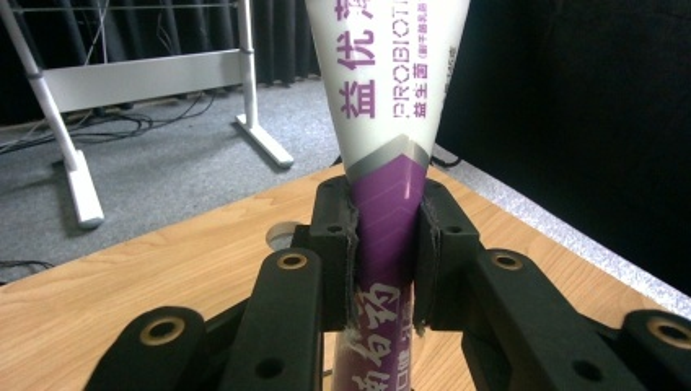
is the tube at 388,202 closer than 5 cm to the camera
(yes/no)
no

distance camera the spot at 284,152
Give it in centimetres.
about 153.5 cm

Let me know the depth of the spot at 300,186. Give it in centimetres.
about 45.3 cm

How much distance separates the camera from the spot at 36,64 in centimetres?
about 114.9 cm

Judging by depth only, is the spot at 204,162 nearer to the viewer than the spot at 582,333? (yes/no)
no

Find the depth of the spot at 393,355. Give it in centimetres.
about 9.6 cm

